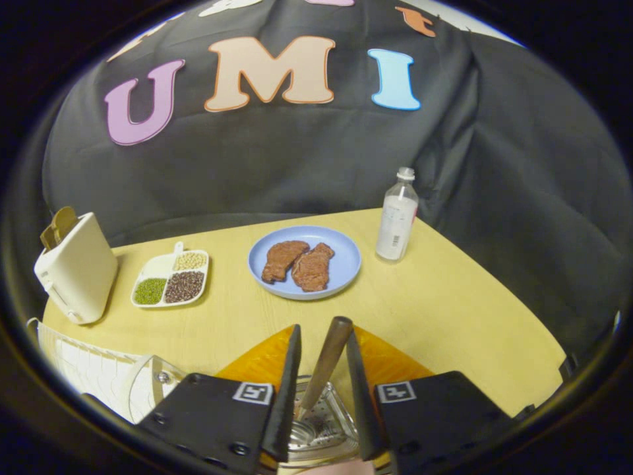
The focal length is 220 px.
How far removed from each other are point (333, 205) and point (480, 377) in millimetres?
699

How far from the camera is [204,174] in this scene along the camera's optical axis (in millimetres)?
584

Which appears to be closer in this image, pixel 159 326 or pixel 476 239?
pixel 159 326

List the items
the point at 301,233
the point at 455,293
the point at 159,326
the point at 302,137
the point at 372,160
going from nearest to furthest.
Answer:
1. the point at 159,326
2. the point at 455,293
3. the point at 301,233
4. the point at 302,137
5. the point at 372,160

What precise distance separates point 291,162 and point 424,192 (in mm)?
563

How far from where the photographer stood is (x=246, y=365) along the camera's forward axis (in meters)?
0.084

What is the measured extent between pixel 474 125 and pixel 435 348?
1.059 meters

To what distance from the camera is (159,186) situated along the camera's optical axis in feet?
1.810

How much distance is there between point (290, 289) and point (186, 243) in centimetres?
32.7

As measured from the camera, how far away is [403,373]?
0.075 metres

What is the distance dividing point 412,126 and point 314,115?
365 millimetres

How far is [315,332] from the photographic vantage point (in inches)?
11.26

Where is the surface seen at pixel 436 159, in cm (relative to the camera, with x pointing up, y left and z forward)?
(38.2, -49.9, 75.3)

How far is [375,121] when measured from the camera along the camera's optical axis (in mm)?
613

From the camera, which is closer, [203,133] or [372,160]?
[203,133]

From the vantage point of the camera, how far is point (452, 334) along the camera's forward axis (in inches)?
10.13

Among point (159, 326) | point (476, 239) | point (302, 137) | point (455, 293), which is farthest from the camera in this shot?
point (476, 239)

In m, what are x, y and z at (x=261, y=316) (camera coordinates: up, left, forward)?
(-0.140, 0.087, 0.307)

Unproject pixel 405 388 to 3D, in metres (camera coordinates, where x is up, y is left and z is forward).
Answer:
(-0.067, -0.034, 0.058)

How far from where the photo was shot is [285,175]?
0.656 metres

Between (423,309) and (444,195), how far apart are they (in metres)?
0.722

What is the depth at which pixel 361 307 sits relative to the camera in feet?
1.078

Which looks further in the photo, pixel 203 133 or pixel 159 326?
pixel 203 133
